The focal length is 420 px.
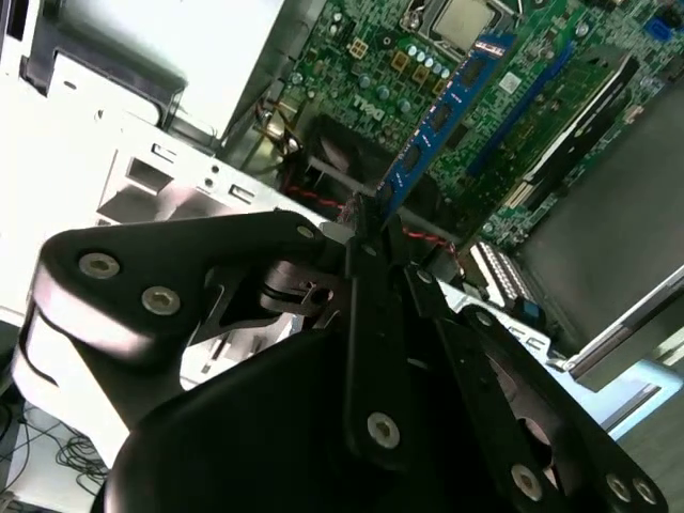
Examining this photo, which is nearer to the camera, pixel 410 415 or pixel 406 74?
pixel 410 415

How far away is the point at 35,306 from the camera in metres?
0.071

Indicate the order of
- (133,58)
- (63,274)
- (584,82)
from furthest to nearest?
(584,82) → (133,58) → (63,274)

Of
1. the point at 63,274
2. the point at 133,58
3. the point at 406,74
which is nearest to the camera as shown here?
the point at 63,274

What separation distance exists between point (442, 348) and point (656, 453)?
250.3 cm

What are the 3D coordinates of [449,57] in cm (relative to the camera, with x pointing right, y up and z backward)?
(7.8, 14.1, -30.2)

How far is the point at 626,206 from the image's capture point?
297 millimetres

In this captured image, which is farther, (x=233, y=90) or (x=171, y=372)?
(x=233, y=90)

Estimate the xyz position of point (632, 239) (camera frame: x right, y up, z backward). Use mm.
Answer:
(196, 9, -281)

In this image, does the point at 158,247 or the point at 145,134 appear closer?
the point at 158,247

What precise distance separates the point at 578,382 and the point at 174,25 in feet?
0.935

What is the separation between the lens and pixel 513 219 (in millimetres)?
372

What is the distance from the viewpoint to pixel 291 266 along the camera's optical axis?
4.18 inches

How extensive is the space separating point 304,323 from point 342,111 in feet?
0.821

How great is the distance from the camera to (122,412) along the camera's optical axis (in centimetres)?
6.4

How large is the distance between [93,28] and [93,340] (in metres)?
0.163

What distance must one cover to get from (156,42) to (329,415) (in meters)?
0.175

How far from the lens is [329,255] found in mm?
118

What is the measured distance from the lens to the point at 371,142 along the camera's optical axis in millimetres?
288

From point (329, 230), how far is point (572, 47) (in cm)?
27.7

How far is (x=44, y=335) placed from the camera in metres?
0.073

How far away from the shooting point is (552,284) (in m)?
0.330

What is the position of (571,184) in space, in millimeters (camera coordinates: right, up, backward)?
(194, 59, -353)
